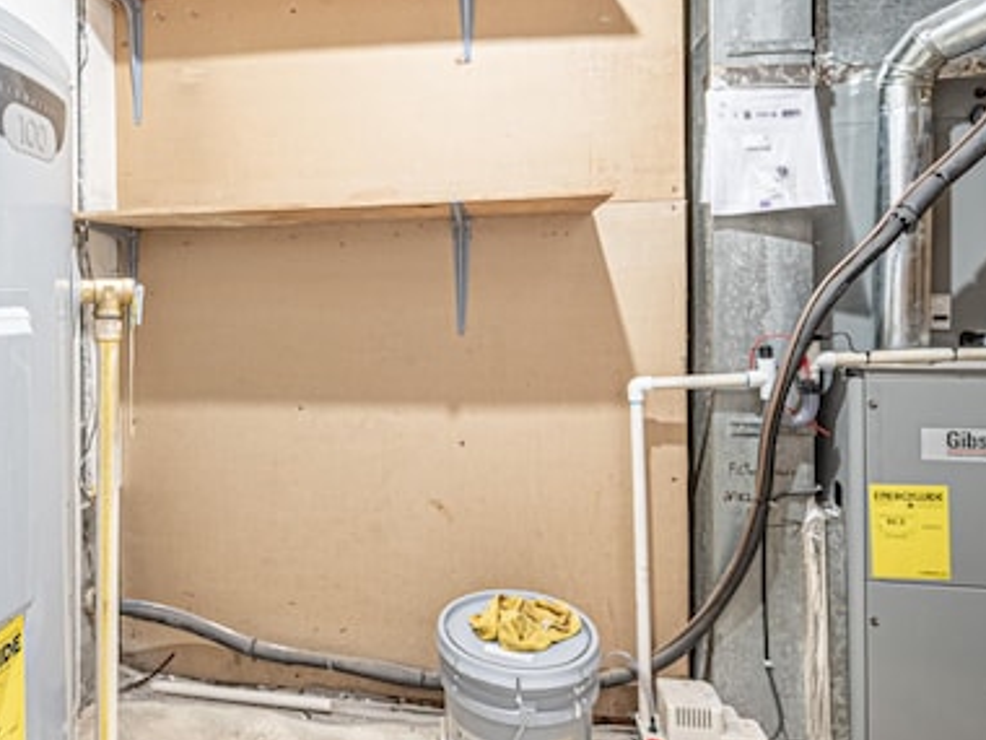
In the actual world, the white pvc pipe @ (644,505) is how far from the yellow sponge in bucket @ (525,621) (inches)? About 13.9 inches
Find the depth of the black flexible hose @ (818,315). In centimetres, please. About 140.5 centimetres
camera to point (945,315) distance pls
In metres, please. About 1.509 metres
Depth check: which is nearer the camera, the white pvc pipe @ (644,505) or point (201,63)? The white pvc pipe @ (644,505)
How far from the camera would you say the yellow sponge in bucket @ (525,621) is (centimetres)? About 135.6 centimetres
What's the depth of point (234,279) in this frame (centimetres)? About 178.1 centimetres
